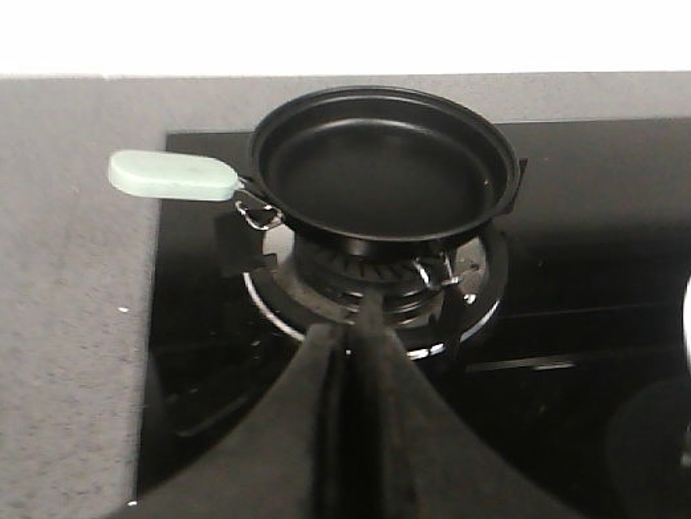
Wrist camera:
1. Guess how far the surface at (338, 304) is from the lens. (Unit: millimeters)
405 mm
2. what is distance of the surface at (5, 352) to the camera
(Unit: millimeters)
385 mm
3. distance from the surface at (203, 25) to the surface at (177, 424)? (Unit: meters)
0.388 m
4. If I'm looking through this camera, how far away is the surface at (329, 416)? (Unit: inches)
3.6 in
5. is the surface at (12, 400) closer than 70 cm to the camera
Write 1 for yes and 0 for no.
1
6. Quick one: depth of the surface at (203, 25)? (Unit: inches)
23.3 in
